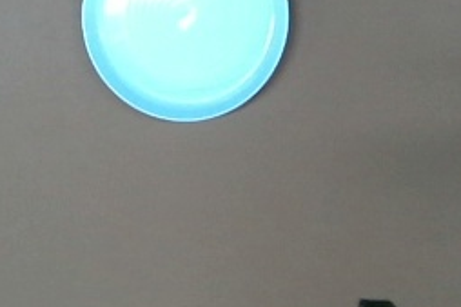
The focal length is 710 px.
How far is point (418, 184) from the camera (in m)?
0.621
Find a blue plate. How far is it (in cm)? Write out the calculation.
Location: (184, 2)
Opposite edges: (82, 16), (287, 16)
Span in pixels = 287 - 82 = 205 px
True span ≈ 18.4 cm
Depth = focal length * true span / span in pixels = 710 * 18.4 / 205 = 63.7 cm
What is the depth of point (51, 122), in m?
0.668
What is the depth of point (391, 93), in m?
0.618
